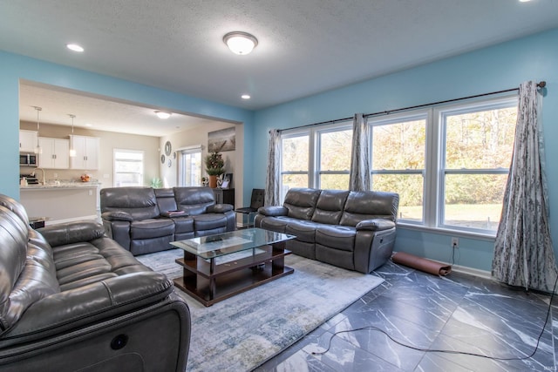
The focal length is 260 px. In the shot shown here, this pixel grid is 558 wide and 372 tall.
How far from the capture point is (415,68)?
3.58m

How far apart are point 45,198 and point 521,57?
8928mm

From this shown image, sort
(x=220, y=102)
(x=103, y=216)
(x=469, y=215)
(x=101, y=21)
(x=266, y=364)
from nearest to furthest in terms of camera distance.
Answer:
(x=266, y=364), (x=101, y=21), (x=469, y=215), (x=103, y=216), (x=220, y=102)

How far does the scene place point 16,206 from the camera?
195cm

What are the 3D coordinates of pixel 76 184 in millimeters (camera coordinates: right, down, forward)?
(-5204, -45, 6637)

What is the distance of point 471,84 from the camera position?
3.12 metres

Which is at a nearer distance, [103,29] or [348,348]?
[348,348]

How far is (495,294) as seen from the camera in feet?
8.59

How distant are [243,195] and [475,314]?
456 cm

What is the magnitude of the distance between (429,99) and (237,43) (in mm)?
2569

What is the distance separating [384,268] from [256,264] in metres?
1.72

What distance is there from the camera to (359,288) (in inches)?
105

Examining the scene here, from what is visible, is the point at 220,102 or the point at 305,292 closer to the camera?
the point at 305,292

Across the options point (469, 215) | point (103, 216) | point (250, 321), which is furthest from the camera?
point (103, 216)

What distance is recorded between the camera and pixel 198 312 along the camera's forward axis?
7.16 feet

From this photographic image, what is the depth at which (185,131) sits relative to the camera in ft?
26.9

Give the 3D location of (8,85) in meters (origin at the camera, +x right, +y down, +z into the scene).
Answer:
(-3.32, -1.23, 3.17)

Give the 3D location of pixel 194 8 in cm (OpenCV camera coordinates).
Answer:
(-76, -160, 233)

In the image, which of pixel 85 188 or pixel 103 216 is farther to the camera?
pixel 85 188

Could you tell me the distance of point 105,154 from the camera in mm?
8344

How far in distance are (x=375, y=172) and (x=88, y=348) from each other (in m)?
3.91

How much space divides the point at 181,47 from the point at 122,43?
0.66 meters

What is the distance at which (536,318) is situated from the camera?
217cm
